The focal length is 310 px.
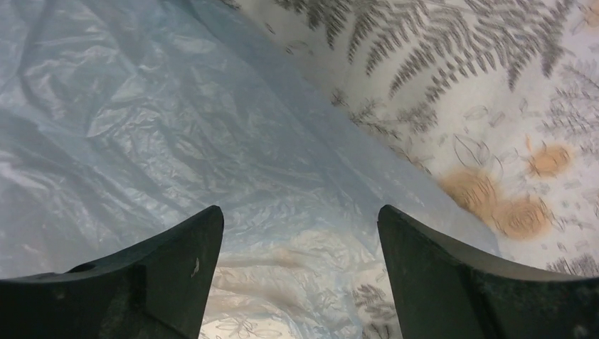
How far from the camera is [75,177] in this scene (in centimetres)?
20.5

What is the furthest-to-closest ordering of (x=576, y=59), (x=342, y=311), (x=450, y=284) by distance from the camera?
(x=342, y=311) > (x=576, y=59) > (x=450, y=284)

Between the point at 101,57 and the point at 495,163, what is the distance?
0.24 meters

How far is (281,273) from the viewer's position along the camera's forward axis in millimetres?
216

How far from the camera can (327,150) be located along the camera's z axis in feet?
0.62

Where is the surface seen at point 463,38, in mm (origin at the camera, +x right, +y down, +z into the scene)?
(89, -71, 165)

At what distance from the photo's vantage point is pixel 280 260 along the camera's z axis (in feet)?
0.70

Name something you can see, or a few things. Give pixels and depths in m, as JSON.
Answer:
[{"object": "bag", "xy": [174, 127], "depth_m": 0.191}]

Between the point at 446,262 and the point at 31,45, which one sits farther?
the point at 31,45

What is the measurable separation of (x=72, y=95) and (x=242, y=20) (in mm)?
116

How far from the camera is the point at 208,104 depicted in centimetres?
18.5

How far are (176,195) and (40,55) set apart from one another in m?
0.11

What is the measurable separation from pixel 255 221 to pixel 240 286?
5.4cm

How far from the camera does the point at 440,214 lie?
19.5 cm

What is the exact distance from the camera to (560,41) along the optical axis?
0.16 metres

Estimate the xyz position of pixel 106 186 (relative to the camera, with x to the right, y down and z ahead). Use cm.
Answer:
(-12.9, 1.1, 20.5)

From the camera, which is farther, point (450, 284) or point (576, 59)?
point (576, 59)

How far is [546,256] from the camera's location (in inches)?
7.83
